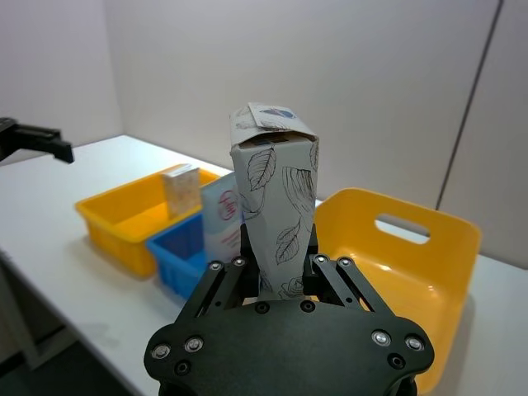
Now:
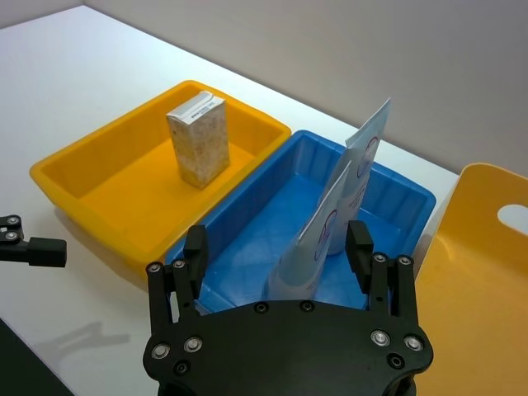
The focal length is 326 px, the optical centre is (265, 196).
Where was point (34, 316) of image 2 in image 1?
[61, 290]
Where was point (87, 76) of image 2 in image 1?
[118, 171]
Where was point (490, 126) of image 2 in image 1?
[379, 180]
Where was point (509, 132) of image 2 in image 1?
[391, 182]
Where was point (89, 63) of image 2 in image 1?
[121, 164]
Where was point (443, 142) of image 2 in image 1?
hidden
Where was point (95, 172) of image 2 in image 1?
[114, 214]
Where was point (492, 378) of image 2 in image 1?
hidden
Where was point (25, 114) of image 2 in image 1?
[75, 190]
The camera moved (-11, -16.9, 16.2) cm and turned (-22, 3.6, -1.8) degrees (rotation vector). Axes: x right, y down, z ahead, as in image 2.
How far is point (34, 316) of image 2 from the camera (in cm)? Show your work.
Same point in image 1: (61, 290)
Lens distortion: small
Corrected for the turn = (61, 290) rotated by (22, -3.6, 1.8) degrees = (37, 157)
Disparity in y = 157 - 316 = -159 px
Pixels from centre = 157 - 196 = -39 px
Depth = (focal length × move down - pixels from centre × move ahead) / disparity = (326 × (-16.9) - (-39) × 16.2) / (-159) = (-5509.4 - (-631.8)) / (-159) = -4877.6 / (-159) = 30.7 cm
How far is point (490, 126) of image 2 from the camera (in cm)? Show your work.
Same point in image 1: (379, 180)
Lens distortion: small
Corrected for the turn = (379, 180) rotated by (22, -3.6, 1.8) degrees = (369, 51)
Disparity in x = 369 - 490 = -121 px
Pixels from centre = 369 - 265 = 104 px
Depth = (focal length × move right - pixels from centre × move ahead) / disparity = (326 × (-11) - 104 × 16.2) / (-121) = (-3586 - 1684.8) / (-121) = -5270.8 / (-121) = 43.6 cm
